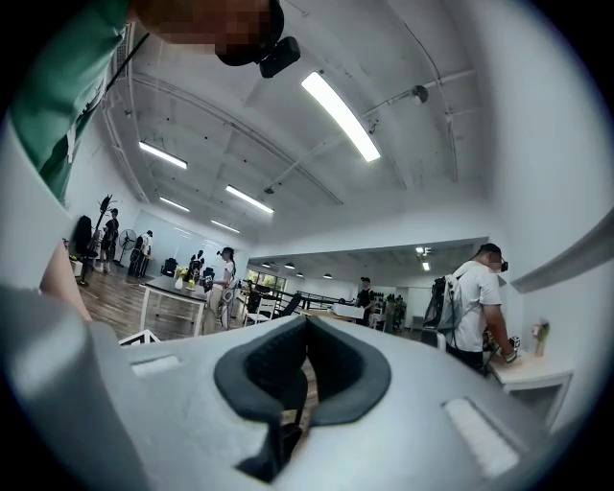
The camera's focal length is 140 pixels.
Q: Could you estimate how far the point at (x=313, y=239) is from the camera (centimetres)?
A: The point at (x=313, y=239) appears at a camera distance of 409.5 centimetres.
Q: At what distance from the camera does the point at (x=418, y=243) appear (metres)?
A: The z-distance from the camera to the point at (x=418, y=243) is 2.066 metres.
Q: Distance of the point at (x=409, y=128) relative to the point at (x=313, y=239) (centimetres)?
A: From the point at (x=313, y=239) to the point at (x=409, y=128) it is 328.9 centimetres.
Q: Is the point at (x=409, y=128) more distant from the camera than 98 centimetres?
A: yep
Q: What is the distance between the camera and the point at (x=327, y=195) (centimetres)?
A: In this image, the depth of the point at (x=327, y=195) is roughly 348.6 centimetres.
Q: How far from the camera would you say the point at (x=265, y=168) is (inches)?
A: In this image, the depth of the point at (x=265, y=168) is roughly 130.2 inches.
